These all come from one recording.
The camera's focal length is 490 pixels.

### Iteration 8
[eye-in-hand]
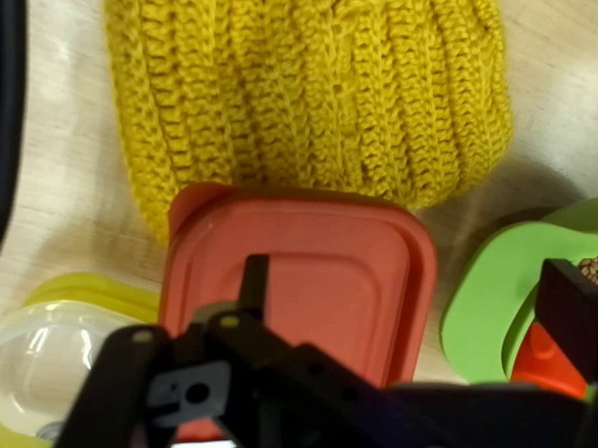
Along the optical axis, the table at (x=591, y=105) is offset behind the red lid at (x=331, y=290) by 3.6 inches.
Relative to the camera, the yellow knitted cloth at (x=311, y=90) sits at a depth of 8.9 inches.

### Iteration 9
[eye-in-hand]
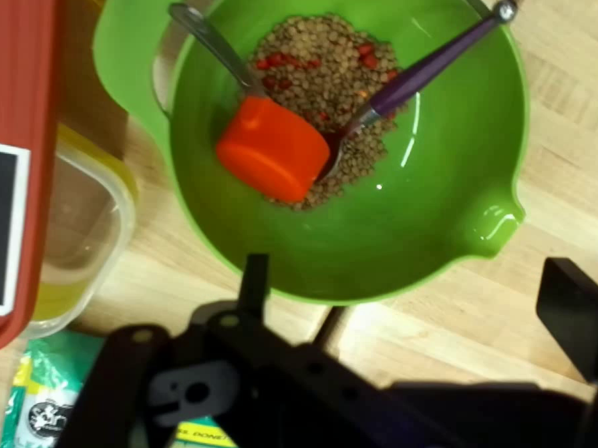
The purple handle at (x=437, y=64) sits 9.9 inches from the camera.
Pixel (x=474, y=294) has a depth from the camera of 15.1 inches.
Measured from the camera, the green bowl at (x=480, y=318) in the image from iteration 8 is 9.9 inches away.
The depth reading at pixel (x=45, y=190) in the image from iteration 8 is 9.5 inches.

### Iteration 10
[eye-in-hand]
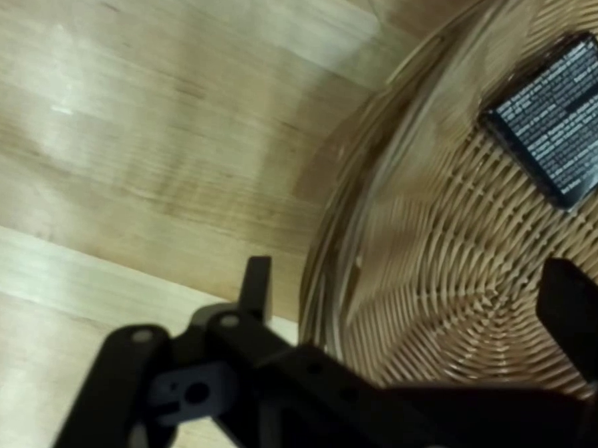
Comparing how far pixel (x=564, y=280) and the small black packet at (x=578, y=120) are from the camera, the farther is the small black packet at (x=578, y=120).
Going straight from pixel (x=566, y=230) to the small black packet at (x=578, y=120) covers 2.3 inches.
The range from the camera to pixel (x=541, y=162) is 7.6 inches.
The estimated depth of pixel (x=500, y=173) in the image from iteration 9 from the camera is 10.6 inches.
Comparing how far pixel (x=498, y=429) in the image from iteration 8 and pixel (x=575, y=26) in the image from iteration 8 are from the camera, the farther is pixel (x=575, y=26) in the image from iteration 8.
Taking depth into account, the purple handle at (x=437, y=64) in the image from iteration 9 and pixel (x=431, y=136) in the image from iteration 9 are 2.9 inches apart.
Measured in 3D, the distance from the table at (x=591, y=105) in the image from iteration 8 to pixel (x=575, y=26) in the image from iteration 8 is 2.0 inches.
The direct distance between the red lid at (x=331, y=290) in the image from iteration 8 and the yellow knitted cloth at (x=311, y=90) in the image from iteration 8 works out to 3.6 inches.
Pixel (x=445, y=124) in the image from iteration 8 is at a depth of 10.4 inches.
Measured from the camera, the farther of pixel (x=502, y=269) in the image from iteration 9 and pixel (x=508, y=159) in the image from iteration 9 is pixel (x=502, y=269) in the image from iteration 9.
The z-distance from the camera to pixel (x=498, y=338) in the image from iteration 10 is 9.0 inches.
